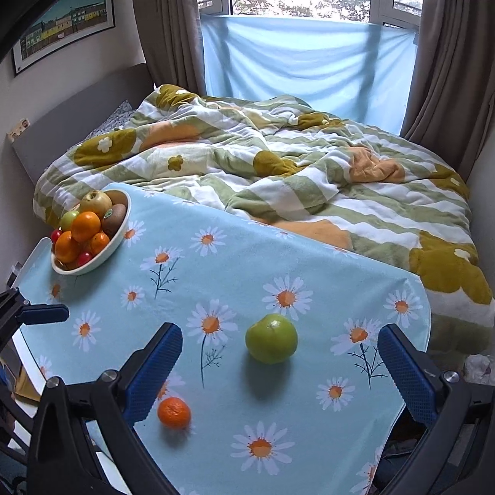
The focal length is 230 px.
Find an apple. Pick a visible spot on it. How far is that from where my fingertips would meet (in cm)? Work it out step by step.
Where the fingertips would meet: pixel (280, 324), depth ≈ 12.9 cm
Apple: pixel (271, 338), depth ≈ 21.0 cm
Forward = object depth - fingertip depth = 21.0 - 12.9 = 8.1 cm
Right of the fingertips ≈ -0.8 cm
Down from the fingertips ≈ 3.6 cm
Distance = √(forward² + right² + down²) = √(8.1² + (-0.8)² + 3.6²) = 8.9 cm
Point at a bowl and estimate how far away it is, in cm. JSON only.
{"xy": [99, 251], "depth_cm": 29.4}
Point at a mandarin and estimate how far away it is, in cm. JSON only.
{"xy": [174, 412], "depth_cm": 17.9}
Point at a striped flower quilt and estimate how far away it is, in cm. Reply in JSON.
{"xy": [278, 179], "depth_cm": 59.4}
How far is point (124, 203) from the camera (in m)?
0.353
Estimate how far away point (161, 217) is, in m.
0.367
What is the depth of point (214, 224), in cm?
35.5
